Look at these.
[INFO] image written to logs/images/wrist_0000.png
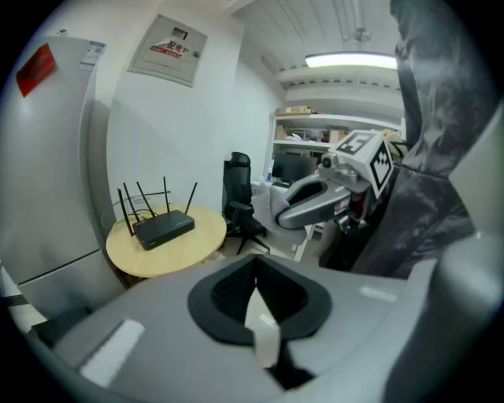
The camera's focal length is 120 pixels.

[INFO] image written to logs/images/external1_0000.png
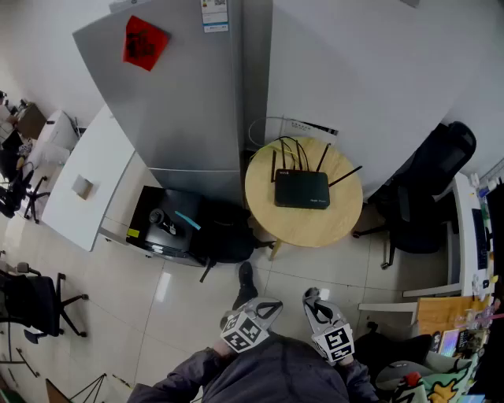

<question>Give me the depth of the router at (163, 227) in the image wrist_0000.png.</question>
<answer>Approximately 41.1 cm.</answer>
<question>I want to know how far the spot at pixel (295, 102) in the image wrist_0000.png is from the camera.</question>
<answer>Approximately 181.1 cm.</answer>
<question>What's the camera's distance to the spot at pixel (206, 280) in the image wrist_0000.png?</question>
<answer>Approximately 6.3 cm.</answer>
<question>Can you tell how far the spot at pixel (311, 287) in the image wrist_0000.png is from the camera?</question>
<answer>Approximately 5.5 cm.</answer>
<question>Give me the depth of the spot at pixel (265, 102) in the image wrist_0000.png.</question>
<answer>Approximately 145.4 cm.</answer>
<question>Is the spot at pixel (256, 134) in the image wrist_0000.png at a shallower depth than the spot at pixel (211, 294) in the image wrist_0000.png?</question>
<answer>Nope.</answer>
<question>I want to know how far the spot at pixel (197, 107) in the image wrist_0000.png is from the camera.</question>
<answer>Approximately 69.0 cm.</answer>
